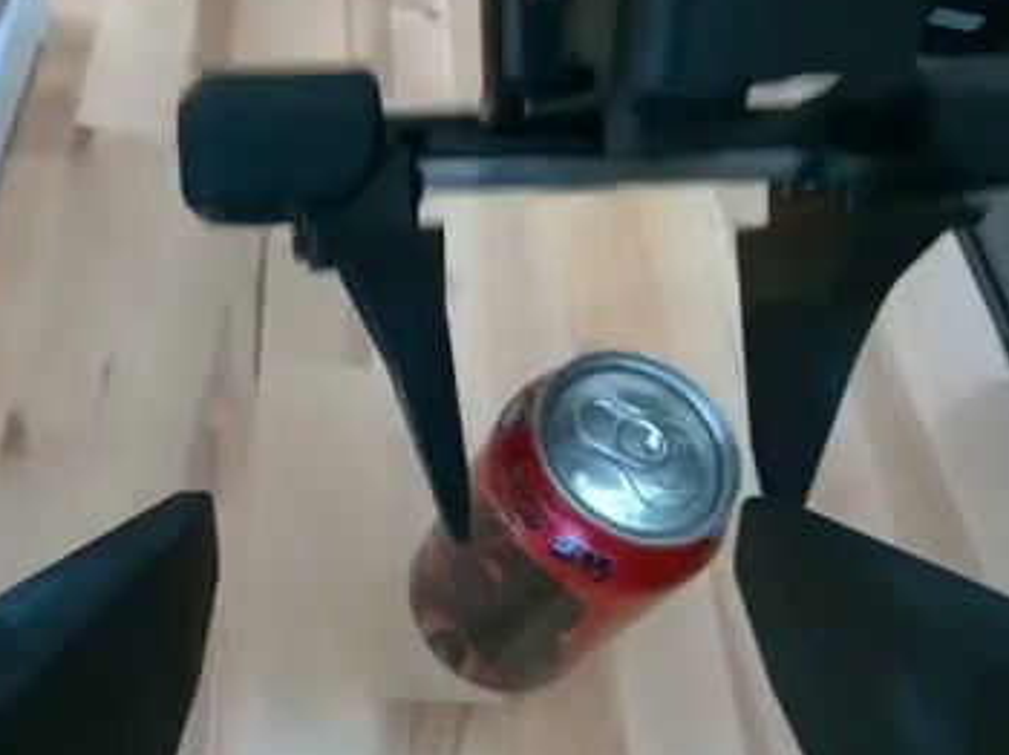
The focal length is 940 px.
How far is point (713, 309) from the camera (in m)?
0.428
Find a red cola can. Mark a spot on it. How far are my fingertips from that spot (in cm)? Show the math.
Where the fingertips would meet: at (480, 535), depth ≈ 11.0 cm
Red cola can: at (606, 462), depth ≈ 22.4 cm
Ahead = object depth - fingertip depth = 22.4 - 11.0 = 11.4 cm
Right of the fingertips ≈ 4.1 cm
Down from the fingertips ≈ 0.3 cm
Distance = sqrt(ahead^2 + right^2 + down^2) = sqrt(11.4^2 + 4.1^2 + 0.3^2) = 12.1 cm
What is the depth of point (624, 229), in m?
0.443
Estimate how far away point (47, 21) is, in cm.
43.7
